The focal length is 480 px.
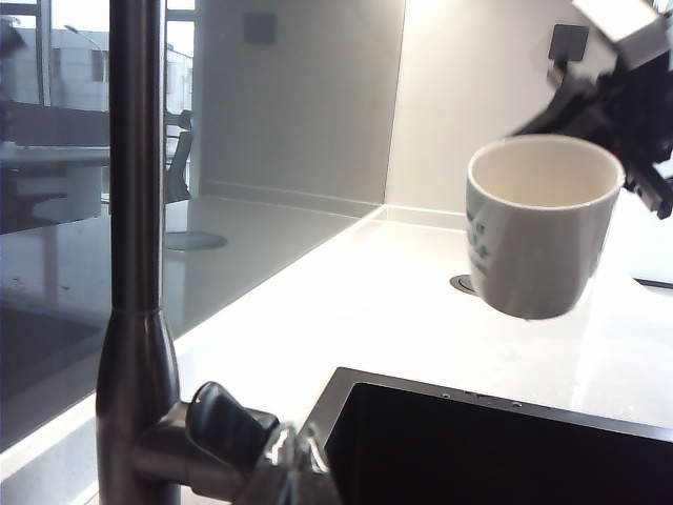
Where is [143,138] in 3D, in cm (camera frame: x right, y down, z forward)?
(-9.2, -5.2, 21.7)

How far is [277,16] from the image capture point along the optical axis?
57.1cm

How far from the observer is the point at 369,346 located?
1.875 ft

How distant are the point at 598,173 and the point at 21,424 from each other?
14.90 inches

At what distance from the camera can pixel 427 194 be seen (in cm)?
135.7

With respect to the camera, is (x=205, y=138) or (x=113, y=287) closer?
(x=113, y=287)

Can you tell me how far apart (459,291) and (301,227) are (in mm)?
293

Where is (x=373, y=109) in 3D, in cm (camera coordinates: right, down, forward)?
(6.5, -33.2, 110.4)

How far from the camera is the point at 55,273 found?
29.6 centimetres

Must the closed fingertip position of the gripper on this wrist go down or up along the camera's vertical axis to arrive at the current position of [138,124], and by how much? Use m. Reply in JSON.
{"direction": "up", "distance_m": 0.096}

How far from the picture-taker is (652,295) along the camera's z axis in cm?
90.0

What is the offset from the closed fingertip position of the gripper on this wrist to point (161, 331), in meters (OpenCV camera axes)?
(-0.085, 0.002, 0.150)

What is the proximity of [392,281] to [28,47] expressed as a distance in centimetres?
66.7

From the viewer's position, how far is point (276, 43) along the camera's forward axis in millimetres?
578

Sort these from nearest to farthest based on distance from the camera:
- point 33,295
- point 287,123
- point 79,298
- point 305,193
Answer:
point 33,295 → point 79,298 → point 287,123 → point 305,193

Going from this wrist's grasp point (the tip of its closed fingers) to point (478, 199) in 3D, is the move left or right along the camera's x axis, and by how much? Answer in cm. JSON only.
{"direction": "right", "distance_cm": 9.3}

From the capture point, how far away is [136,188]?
0.221 metres

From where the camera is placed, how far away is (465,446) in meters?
0.455

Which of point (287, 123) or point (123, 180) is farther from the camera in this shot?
point (287, 123)

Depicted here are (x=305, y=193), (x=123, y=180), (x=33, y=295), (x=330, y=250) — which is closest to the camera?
(x=123, y=180)

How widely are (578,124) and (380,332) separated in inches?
13.93

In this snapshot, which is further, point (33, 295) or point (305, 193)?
point (305, 193)

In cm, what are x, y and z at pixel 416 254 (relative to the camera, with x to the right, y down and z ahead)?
(16.1, 0.1, 107.3)

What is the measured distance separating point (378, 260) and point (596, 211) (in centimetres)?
72.7

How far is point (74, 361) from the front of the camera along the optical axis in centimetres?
32.4

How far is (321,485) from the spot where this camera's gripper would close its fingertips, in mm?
17

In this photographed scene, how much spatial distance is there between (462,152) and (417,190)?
159mm
